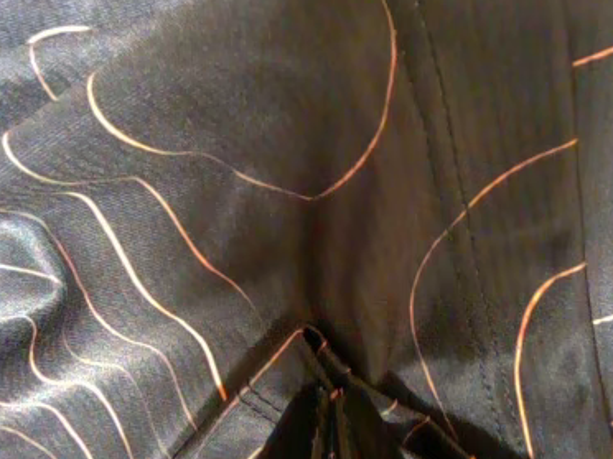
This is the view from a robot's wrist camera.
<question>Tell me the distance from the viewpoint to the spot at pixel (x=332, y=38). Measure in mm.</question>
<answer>Somewhere near 83 mm.</answer>
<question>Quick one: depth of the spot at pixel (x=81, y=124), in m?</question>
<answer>Looks like 0.092 m.</answer>
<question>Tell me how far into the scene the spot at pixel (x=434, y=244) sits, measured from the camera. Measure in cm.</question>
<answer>Its depth is about 9.2 cm.</answer>
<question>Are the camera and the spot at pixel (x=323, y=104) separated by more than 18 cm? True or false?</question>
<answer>False</answer>
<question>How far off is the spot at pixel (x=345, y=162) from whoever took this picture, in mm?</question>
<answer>Its depth is about 91 mm.</answer>
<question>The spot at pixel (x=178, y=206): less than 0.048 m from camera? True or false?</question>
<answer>False</answer>
